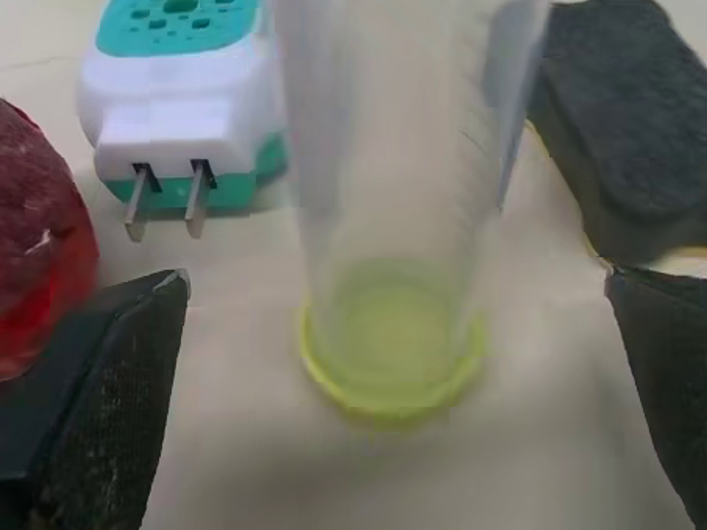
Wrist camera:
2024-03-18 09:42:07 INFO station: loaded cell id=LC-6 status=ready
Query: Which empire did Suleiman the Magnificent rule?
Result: The Ottoman Empire
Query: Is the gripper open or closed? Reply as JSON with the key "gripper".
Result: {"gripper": "open"}
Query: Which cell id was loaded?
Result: The loaded cell id was LC-6.
Query: At what distance from the camera does point [606, 86] appear?
Result: 145 mm.
Query: depth from camera for point [639, 47]
Result: 149 mm.
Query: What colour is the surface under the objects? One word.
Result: White
Query: In this photo, does the teal plug at [177, 60] lie less than 100 mm from the point the shot was taken from?
Result: Nope.
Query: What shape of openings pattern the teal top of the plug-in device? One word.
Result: Holes
